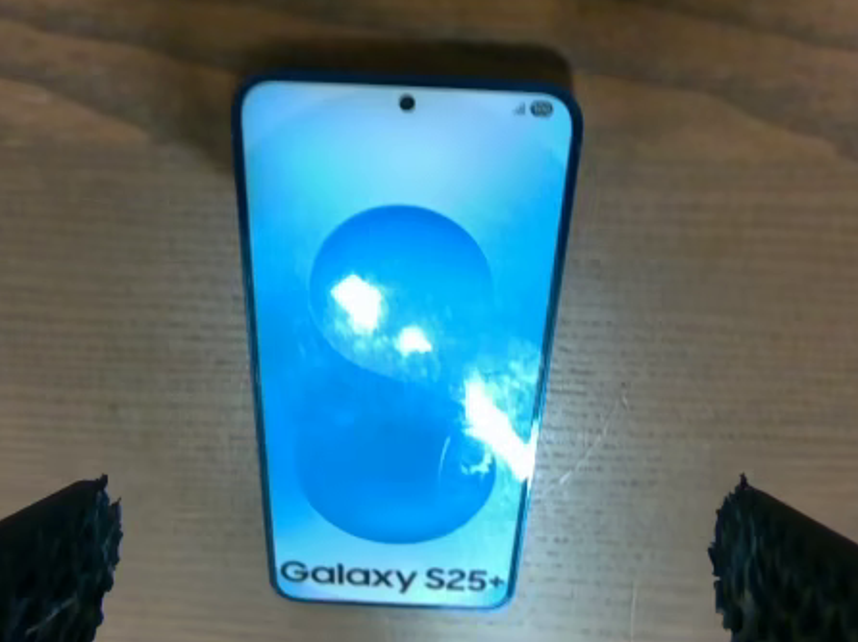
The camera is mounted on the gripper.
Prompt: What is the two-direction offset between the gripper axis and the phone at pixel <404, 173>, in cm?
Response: Left by 0.3 cm, up by 3.6 cm.

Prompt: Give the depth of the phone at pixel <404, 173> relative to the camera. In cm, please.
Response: Approximately 13.8 cm.

